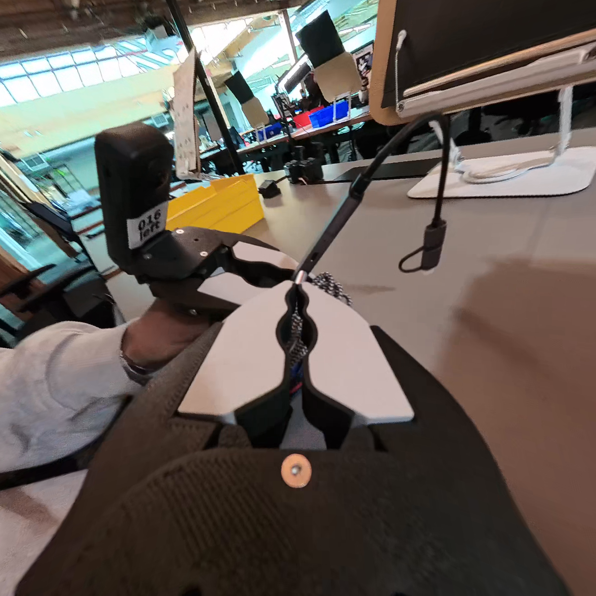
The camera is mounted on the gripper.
Judging by eye, pixel (432, 13) is 0.320 m from the camera.
The scene depth at pixel (106, 57) is 4.824 m.
In camera coordinates, pixel (288, 524) has a depth of 0.043 m.
Along the camera's viewing axis, pixel (72, 250) is 4.710 m out.
The picture puts pixel (180, 289) at a depth of 0.181 m.
In camera coordinates, pixel (324, 102) has a depth of 2.880 m.
